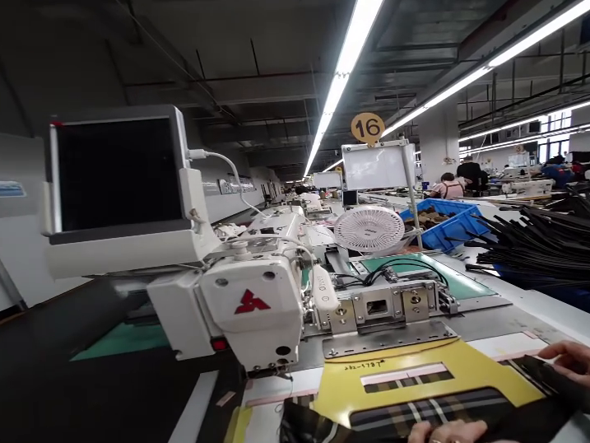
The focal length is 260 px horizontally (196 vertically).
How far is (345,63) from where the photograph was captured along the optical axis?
2008 millimetres

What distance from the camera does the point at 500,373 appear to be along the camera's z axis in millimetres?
319

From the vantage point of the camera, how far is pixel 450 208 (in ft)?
4.887

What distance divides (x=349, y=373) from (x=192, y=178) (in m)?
0.411

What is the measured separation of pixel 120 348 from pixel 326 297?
1.758ft

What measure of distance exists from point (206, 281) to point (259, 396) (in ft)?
0.802

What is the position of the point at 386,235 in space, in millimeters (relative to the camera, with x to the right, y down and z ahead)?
(227, 44, 618)

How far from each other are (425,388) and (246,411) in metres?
0.238

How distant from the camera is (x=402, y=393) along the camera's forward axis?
0.318 meters

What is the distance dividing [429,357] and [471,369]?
0.184ft

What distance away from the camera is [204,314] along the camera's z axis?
31.2 centimetres

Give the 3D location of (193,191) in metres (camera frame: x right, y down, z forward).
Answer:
(-0.113, -0.046, 0.319)

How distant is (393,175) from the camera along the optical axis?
1.017m

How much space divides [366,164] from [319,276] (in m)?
0.771

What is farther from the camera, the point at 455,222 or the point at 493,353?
the point at 455,222

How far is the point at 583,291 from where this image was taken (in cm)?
49.1

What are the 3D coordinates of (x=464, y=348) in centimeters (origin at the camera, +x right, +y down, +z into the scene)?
(26.6, 26.5, 37.4)

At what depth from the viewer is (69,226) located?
0.330 meters

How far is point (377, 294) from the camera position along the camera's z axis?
0.446 meters
